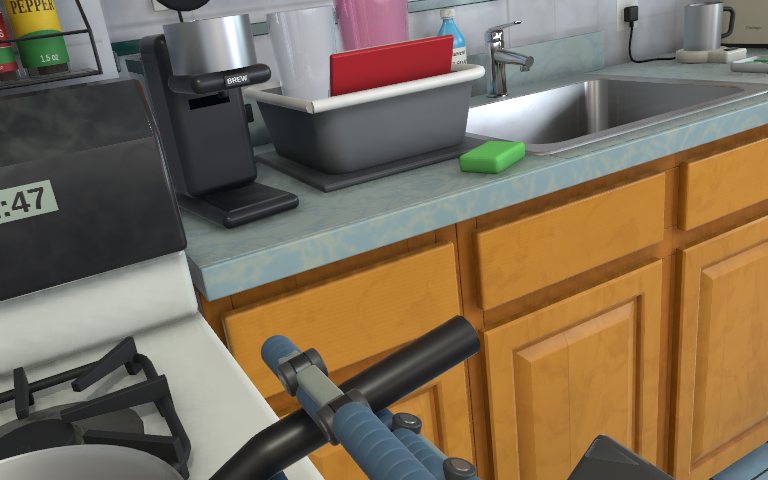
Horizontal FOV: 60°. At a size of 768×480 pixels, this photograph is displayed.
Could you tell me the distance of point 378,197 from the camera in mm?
927

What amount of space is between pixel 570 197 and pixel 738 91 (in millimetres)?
550

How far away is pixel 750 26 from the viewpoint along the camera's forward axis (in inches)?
69.95

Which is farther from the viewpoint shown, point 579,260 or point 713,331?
point 713,331

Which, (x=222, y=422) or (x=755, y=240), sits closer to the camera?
(x=222, y=422)

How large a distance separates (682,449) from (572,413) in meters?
0.378

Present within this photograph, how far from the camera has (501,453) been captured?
1.099 meters

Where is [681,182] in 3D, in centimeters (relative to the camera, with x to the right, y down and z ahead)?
(52.8, -10.2, 117.1)

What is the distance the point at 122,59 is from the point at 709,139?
1.057 m

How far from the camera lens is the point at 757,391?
4.810 ft

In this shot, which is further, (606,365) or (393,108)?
(606,365)

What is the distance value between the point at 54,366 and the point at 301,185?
467mm

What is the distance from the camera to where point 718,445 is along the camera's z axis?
57.21 inches

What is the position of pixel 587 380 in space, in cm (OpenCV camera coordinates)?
(35.8, 24.7, 116.3)

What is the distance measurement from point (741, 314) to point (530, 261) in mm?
619

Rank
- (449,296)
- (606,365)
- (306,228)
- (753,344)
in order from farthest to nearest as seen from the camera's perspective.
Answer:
(753,344)
(606,365)
(449,296)
(306,228)

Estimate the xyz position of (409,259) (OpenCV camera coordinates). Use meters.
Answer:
(0.035, 0.027, 0.906)

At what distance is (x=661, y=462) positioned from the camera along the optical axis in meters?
1.385

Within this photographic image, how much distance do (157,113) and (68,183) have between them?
33.0 centimetres

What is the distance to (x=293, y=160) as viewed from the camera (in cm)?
113.5

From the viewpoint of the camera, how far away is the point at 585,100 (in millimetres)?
1638

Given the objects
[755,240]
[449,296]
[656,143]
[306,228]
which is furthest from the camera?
[755,240]

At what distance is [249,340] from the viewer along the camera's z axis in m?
0.817
